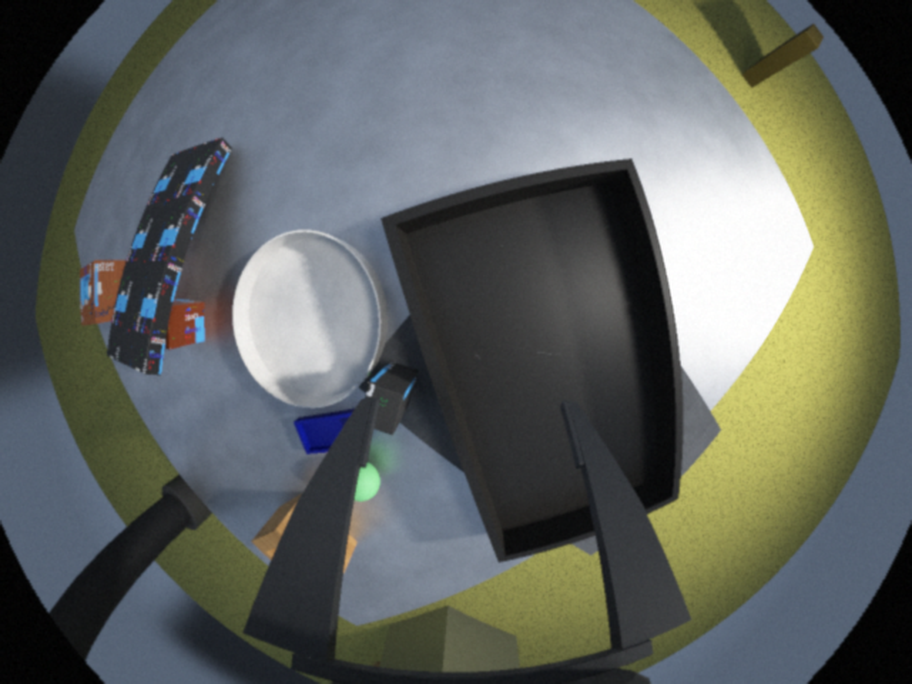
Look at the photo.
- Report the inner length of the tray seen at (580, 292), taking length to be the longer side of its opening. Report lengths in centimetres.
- Around 29.3 cm
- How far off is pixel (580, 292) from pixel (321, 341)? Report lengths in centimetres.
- Around 22.1 cm
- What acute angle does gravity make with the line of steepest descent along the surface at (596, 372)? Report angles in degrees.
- Around 90 degrees
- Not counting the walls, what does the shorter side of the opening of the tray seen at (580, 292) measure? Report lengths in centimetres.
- Around 17.3 cm
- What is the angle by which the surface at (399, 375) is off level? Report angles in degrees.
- Around 90 degrees
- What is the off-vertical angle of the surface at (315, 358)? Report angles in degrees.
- Around 90 degrees
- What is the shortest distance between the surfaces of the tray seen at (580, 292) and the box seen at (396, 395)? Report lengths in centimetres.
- Around 1.6 cm
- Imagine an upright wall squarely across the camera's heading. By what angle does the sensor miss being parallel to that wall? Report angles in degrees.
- Around 80 degrees
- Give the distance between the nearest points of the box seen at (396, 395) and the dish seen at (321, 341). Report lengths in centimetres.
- Around 0.9 cm
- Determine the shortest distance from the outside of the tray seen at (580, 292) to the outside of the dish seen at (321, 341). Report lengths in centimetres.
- Around 2.4 cm
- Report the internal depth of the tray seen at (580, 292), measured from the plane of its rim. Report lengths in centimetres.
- Around 3.7 cm
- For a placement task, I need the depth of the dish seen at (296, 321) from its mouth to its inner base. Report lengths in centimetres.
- Around 2.2 cm
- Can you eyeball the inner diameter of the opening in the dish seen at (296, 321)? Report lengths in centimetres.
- Around 14.5 cm
